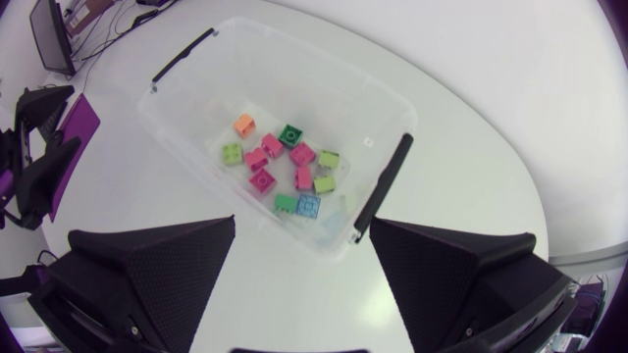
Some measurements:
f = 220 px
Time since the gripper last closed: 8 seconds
Give me the range from the camera to the surface at <379, 266>. Give it in m. Answer: 0.327 m
The container at <324, 59> nearer to the lens than the surface at <212, 16>? Answer yes or no. Answer: Yes
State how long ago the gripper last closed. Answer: The gripper last closed 8 seconds ago.
Distance of the container at <324, 59> relative to the bricks at <303, 177>? Give it in m. Answer: 0.173 m
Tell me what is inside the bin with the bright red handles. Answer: The bin's handles are actually black, and it holds colourful toy bricks.
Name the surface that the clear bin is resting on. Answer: A white tabletop
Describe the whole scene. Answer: A clear plastic bin with a group of colourful toy bricks in it sits on a white table. Dark gripper fingers reach in from the bottom of the view, and a black robotic-looking device, a screen and some cables are visible on the left. A plain white wall is in the background.
